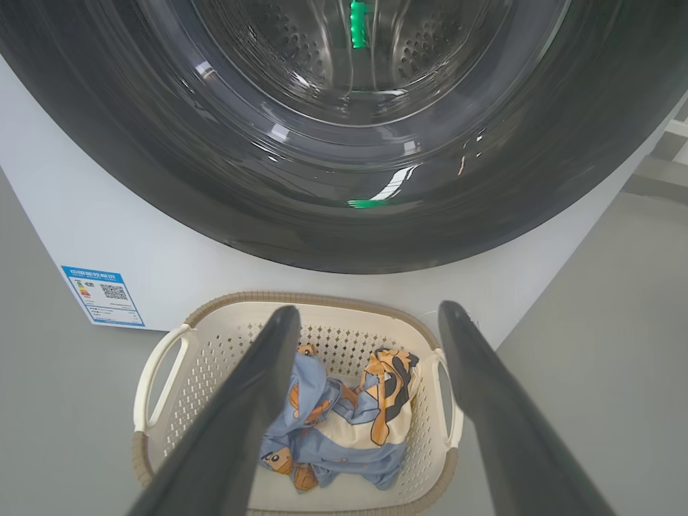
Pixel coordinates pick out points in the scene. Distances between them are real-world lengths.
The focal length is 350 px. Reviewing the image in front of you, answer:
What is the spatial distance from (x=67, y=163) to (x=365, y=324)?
0.338m

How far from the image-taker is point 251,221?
12.31 inches

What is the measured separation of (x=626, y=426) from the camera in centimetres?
50.0

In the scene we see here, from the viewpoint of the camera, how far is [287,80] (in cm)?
29.4

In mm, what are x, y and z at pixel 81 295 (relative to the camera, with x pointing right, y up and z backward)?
(-316, -45, -452)

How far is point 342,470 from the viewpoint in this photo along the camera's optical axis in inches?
15.48

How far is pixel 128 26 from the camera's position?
236 mm

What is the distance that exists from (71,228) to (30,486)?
26.9cm

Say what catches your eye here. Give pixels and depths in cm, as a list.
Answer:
- clothes (344, 423): 38.8 cm
- washing machine door (350, 230): 31.5 cm

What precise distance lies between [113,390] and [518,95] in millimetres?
541

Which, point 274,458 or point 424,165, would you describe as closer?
point 424,165

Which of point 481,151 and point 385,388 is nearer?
point 481,151

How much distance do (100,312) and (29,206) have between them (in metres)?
0.168

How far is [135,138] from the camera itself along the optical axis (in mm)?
270

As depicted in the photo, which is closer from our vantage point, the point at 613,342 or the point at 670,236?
the point at 613,342

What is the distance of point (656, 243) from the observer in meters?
0.882

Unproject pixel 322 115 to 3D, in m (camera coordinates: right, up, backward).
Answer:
(-0.019, 0.123, -0.304)

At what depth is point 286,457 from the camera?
1.297ft
